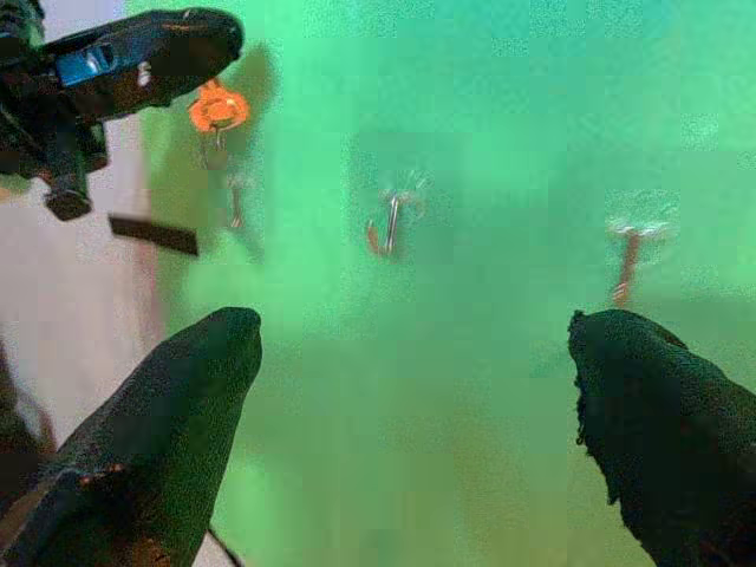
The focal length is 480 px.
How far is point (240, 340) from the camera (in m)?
0.091
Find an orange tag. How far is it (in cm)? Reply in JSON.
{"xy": [219, 111], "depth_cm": 22.6}
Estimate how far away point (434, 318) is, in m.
0.201
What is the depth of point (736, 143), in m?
0.127
